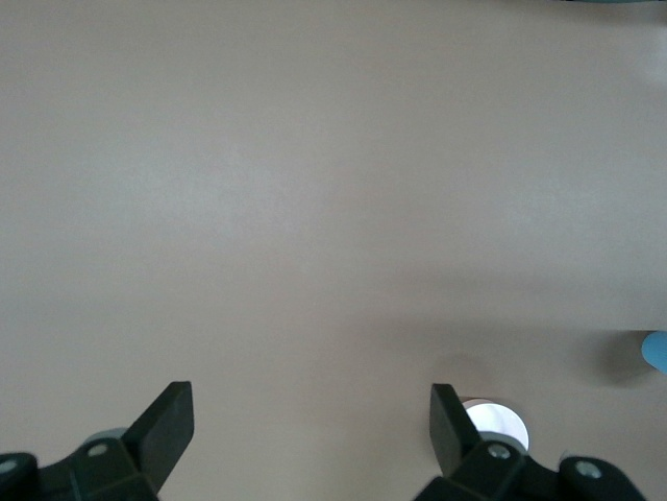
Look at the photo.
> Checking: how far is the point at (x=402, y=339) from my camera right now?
That's 24.2 in.
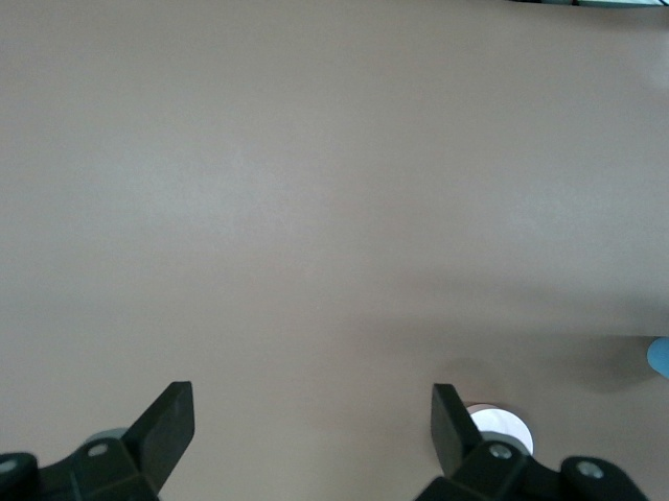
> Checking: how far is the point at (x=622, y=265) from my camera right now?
That's 23.6 in.
